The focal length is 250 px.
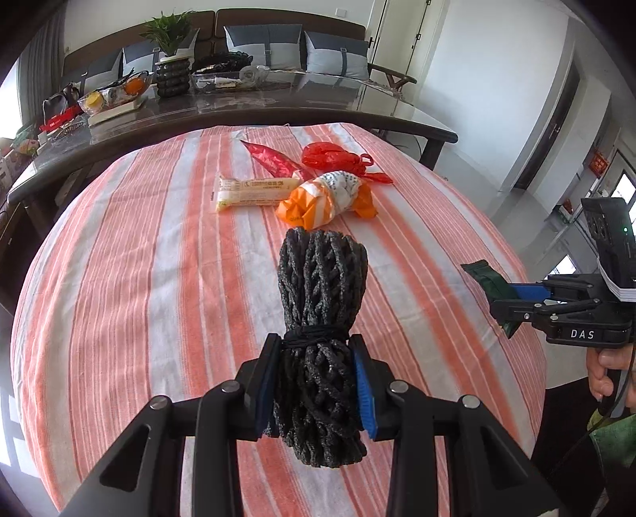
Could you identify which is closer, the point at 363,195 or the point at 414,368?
the point at 414,368

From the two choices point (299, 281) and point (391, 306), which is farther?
point (391, 306)

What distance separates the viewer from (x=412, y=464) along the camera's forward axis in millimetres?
42

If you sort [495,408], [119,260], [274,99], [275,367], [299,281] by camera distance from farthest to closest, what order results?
1. [274,99]
2. [119,260]
3. [495,408]
4. [299,281]
5. [275,367]

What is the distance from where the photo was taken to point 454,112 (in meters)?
1.82

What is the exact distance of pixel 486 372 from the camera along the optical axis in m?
0.17

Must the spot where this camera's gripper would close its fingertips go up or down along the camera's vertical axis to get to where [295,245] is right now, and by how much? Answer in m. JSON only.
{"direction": "up", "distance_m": 0.050}

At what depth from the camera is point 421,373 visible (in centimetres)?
16.3

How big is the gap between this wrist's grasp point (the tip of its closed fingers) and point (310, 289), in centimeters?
3.4

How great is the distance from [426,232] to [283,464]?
0.28 metres

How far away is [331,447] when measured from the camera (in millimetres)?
73

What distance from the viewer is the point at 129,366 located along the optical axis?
0.13m

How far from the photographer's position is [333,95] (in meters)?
0.57

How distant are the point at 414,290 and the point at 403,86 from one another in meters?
3.22

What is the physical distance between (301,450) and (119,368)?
0.14m

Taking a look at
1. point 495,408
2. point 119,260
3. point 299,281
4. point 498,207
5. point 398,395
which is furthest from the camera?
point 498,207

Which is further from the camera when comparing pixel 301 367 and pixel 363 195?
pixel 363 195

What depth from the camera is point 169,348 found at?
0.473ft

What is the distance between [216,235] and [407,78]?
195.9cm

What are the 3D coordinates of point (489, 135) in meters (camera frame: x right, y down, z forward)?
(1.688, -1.332, 1.592)

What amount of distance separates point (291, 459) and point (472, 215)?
1.262 ft

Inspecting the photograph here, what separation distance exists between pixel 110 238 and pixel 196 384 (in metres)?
0.18

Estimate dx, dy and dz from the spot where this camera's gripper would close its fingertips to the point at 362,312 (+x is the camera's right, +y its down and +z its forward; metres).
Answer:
(0.039, -0.005, 0.059)

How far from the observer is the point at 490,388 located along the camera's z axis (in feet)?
0.52

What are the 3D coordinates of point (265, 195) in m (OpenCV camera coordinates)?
(-0.047, -0.078, 0.229)

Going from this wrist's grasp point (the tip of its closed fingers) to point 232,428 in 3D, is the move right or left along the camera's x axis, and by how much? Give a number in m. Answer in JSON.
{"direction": "left", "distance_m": 0.024}

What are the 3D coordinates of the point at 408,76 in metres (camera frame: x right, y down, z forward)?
(0.716, -1.496, 1.275)
